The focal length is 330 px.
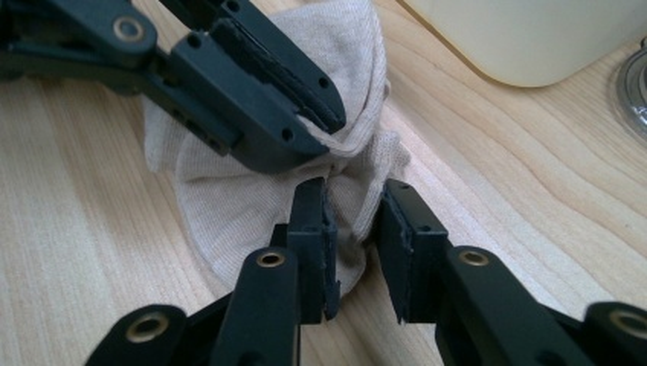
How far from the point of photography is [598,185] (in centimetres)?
12.1

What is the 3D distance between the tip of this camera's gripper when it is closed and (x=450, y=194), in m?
0.038

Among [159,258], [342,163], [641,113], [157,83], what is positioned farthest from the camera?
[641,113]

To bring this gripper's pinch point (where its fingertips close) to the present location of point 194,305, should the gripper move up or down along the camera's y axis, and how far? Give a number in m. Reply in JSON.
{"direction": "down", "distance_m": 0.032}

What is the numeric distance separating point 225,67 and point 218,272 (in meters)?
0.058

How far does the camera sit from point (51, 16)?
0.060 metres

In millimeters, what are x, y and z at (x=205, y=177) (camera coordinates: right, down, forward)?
(-37, -2, 103)

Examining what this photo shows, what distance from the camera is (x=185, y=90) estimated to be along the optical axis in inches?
2.85

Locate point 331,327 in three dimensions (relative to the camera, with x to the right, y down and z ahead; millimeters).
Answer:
(3, 44, 101)

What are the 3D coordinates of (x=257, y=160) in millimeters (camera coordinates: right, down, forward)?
(-17, -6, 84)

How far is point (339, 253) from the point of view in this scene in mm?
92

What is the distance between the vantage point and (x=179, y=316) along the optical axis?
54mm

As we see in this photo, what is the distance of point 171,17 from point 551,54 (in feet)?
0.545

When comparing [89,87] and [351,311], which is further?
[89,87]

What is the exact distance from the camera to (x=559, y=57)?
0.390ft

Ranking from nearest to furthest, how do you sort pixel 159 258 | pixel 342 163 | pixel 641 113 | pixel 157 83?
pixel 157 83 → pixel 342 163 → pixel 159 258 → pixel 641 113

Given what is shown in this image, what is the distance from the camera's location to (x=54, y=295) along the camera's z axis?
0.346ft

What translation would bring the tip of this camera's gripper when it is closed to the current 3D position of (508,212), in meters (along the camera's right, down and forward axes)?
(0.057, 0.004, 0.005)

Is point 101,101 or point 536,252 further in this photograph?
point 101,101

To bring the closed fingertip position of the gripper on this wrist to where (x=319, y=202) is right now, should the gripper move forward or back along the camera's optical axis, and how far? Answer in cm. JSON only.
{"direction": "back", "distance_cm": 3.4}

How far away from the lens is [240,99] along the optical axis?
0.234 feet

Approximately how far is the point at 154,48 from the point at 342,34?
0.055 meters

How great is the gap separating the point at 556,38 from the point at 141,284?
16.1 cm

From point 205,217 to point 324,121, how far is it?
0.159 feet

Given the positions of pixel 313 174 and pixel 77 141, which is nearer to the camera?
pixel 313 174

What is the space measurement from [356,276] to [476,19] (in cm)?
10.9

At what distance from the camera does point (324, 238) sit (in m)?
0.070
